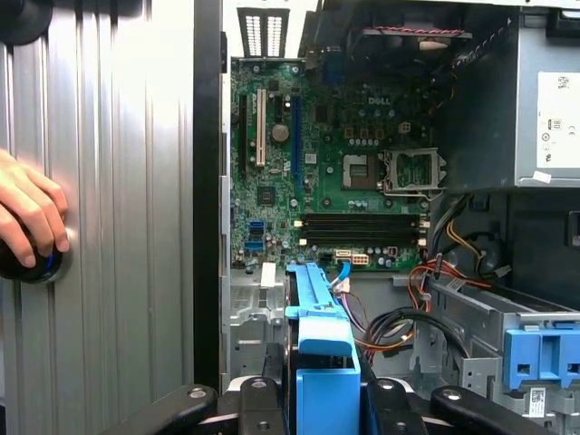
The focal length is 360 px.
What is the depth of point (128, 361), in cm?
43.6
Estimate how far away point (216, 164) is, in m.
0.261
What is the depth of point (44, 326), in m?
0.426
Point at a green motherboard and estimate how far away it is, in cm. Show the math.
Pixel: (337, 176)
Endpoints: (333, 265), (337, 84)
Span in pixels = sqrt((337 - 333)^2 + (265 - 84)^2) = 181 px
True span: about 21.2 cm
Depth = focal length * true span / span in pixels = 360 * 21.2 / 181 = 42.2 cm
